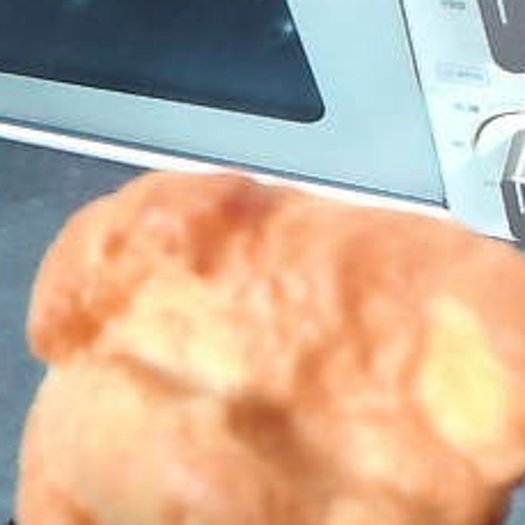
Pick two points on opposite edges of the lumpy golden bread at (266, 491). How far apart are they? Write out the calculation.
Actual size ≈ 4.7 cm
Endpoints: (17, 491), (514, 491)
Size in the image = 514 - 17 = 497 px
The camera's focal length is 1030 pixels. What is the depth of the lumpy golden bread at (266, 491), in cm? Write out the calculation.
Depth = focal length * actual size / size in the image = 1030 * 4.7 / 497 = 9.7 cm
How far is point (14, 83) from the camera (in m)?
0.40
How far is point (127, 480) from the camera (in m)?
0.09
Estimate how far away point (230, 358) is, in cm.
9.3
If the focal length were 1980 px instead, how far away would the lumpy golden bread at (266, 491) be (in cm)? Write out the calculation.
Depth = focal length * actual size / size in the image = 1980 * 4.7 / 497 = 18.7 cm
